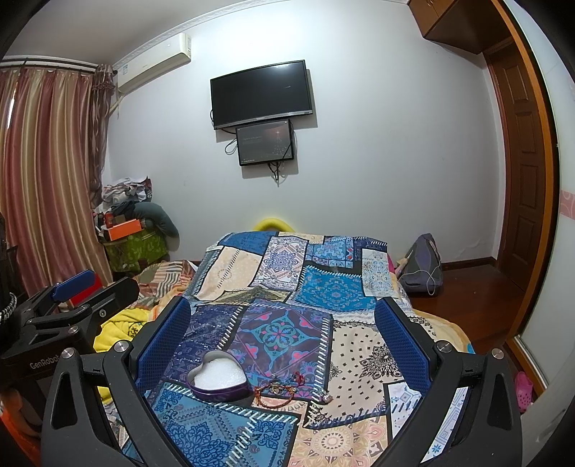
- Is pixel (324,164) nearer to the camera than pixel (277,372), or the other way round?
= pixel (277,372)
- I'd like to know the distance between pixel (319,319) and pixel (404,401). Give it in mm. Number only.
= 277
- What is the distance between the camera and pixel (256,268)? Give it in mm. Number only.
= 852
